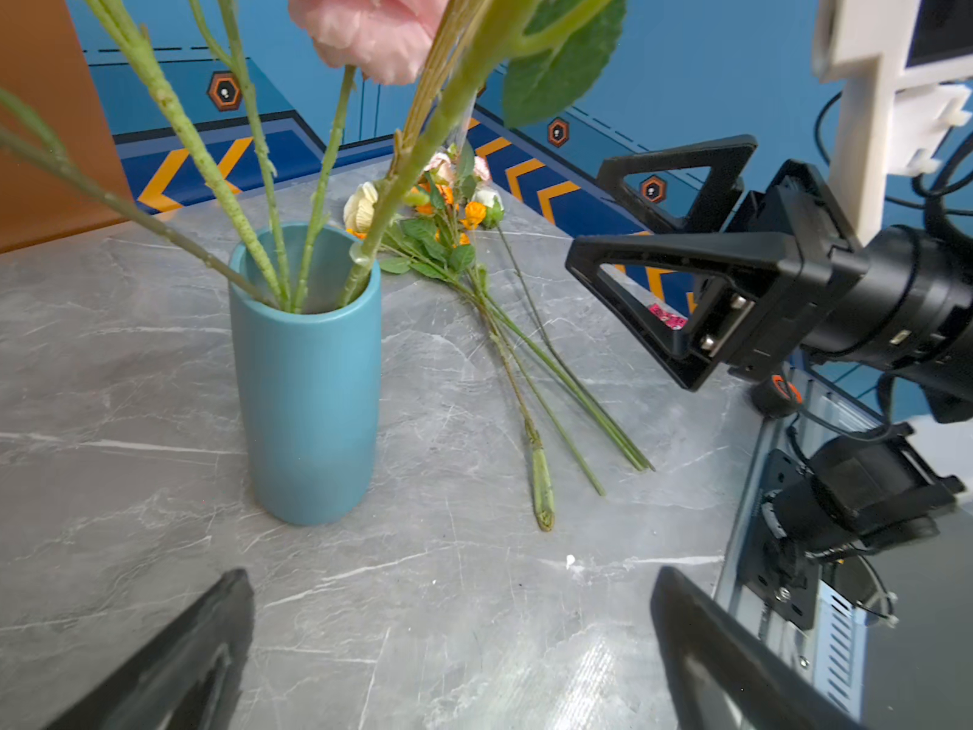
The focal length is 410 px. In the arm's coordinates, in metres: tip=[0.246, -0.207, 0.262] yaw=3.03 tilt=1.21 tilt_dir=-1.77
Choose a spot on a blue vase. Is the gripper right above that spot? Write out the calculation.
Blue vase: at (308, 378)
Where the gripper would land: (360, 700)
Error right in the picture ≈ -0.056 m
Error up in the picture ≈ 0.106 m
Picture right, in the arm's axes = (cos(yaw), sin(yaw)) = (cos(3.03), sin(3.03)) = (-0.994, 0.111)
Picture up, in the arm's axes = (-sin(yaw), cos(yaw)) = (-0.111, -0.994)
Move = error right * picture right + error up * picture up = -0.056 * (-0.994, 0.111) + 0.106 * (-0.111, -0.994) = (0.044, -0.112) m
Target = tip + move = (0.246, -0.207) + (0.044, -0.112) = (0.290, -0.319) m
Length of the move = sqrt(0.044^2 + (-0.112)^2) = 0.120 m
Lined up (within 0.02 m)? 0.120 >= 0.02, so no
